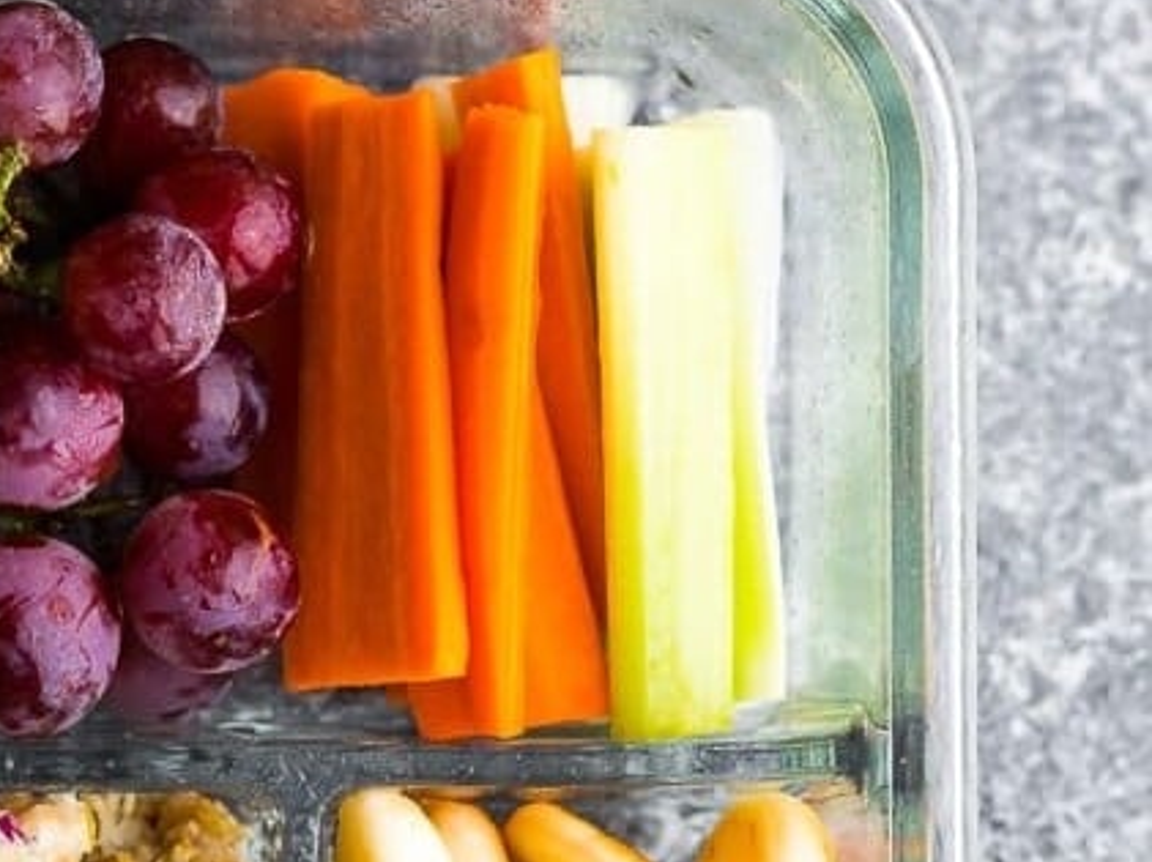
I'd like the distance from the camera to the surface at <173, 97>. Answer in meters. Looks like 0.448 meters.
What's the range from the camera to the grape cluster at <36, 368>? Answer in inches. Roughly 17.0 inches from the viewpoint.
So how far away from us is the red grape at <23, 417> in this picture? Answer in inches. Approximately 16.9 inches.
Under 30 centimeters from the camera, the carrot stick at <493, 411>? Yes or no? no
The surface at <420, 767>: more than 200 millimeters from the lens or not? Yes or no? yes
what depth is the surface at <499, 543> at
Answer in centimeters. It's about 44.9 centimeters away.
